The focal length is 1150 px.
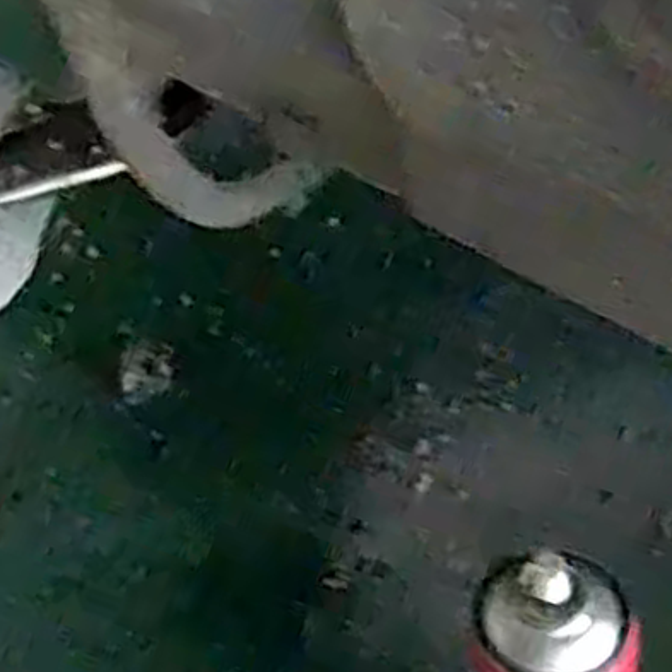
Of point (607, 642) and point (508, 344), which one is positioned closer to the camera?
point (607, 642)

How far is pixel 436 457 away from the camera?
0.718 m

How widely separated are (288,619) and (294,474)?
99 millimetres

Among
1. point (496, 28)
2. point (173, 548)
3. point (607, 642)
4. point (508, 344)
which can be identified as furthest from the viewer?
point (508, 344)

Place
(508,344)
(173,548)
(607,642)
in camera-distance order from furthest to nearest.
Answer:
(508,344)
(173,548)
(607,642)

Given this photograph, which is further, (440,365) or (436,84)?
(440,365)

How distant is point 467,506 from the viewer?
690mm

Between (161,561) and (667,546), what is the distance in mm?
288

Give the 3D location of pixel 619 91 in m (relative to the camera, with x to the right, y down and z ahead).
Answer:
(0.057, -0.049, 0.226)

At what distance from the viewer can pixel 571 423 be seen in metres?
0.719

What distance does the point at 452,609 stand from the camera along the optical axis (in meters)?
0.640

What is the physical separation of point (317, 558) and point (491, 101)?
1.542 feet

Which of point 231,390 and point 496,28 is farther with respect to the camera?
point 231,390

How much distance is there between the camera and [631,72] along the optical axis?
0.729 feet

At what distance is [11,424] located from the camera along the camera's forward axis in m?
0.753

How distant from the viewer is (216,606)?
662 millimetres

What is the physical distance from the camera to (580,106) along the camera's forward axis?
0.766 feet

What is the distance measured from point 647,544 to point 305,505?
0.200 meters

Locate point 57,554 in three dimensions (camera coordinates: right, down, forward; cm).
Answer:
(-16.0, 12.4, 68.8)

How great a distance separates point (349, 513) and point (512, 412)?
0.401 feet

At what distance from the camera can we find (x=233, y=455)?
73.6cm

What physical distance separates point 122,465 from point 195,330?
0.120 meters

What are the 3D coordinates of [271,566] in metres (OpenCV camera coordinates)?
(-0.036, 0.130, 0.675)
